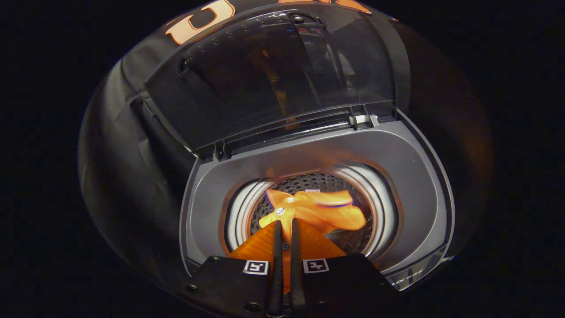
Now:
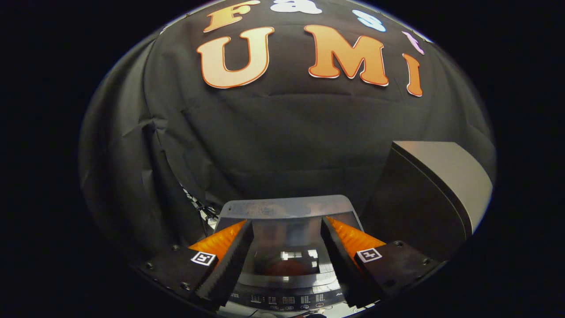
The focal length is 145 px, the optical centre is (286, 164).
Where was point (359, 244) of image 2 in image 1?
on the gripper
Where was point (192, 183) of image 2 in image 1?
[194, 140]
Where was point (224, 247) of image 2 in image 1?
on the gripper
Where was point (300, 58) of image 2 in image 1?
out of view
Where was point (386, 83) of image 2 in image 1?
out of view
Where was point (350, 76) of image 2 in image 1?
out of view
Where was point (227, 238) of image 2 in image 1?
on the gripper
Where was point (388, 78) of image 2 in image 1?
out of view
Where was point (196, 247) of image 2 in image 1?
on the gripper
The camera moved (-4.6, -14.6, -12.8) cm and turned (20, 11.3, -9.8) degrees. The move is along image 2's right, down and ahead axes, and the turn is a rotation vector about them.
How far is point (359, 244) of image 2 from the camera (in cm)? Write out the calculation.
In image 1: it moves with the camera, so can't triangulate
Depth ~ 8.7 cm
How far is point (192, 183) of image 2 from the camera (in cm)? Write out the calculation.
In image 1: (194, 140)
Lens distortion: too large to triangulate
Depth ~ 67.9 cm
